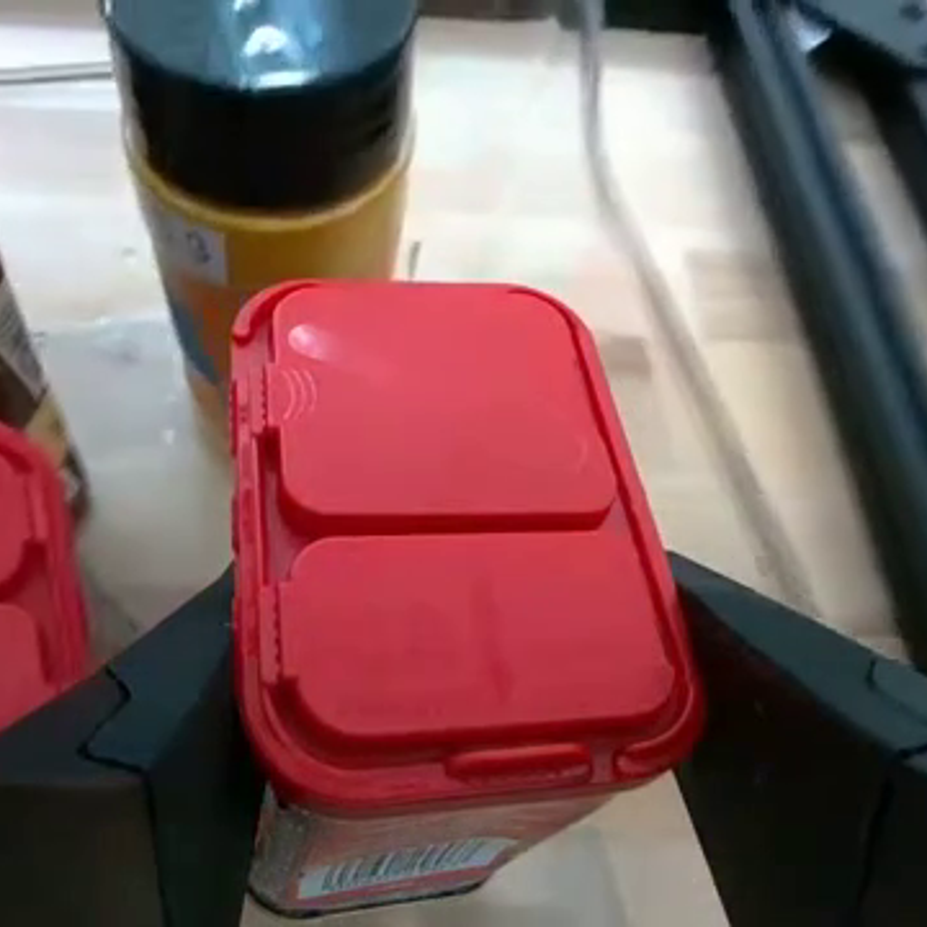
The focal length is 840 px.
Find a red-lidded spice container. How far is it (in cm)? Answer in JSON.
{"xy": [449, 552], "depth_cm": 8.4}
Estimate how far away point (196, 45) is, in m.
0.108
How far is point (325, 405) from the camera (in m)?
0.090
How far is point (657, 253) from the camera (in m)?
0.256
